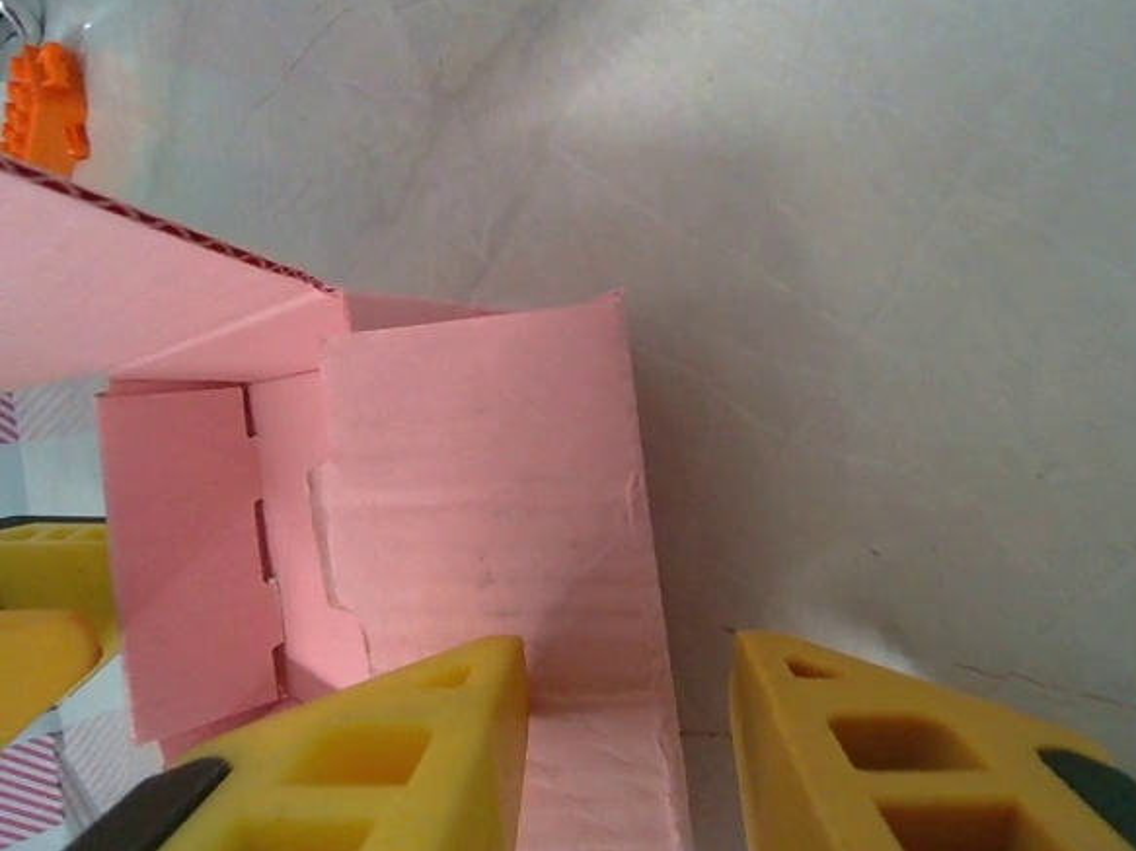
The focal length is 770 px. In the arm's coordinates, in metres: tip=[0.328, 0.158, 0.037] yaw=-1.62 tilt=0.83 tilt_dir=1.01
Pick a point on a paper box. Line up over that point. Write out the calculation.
Paper box: pixel (488, 505)
Going straight down, the gripper lands at: (626, 676)
Gap right in the picture ~ -0.011 m
Gap up in the picture ~ 0.021 m
Picture right, in the arm's axes = (cos(yaw), sin(yaw)) = (cos(-1.62), sin(-1.62)) = (-0.049, -0.999)
Picture up, in the arm's axes = (-sin(yaw), cos(yaw)) = (0.999, -0.049)
Move = gap right * picture right + gap up * picture up = -0.011 * (-0.049, -0.999) + 0.021 * (0.999, -0.049) = (0.022, 0.010) m
Target = tip + move = (0.328, 0.158) + (0.022, 0.010) = (0.350, 0.168) m
Length of the move = sqrt(0.022**2 + 0.010**2) = 0.024 m
Already lined up (within 0.02 m)? 0.024 >= 0.02, so no
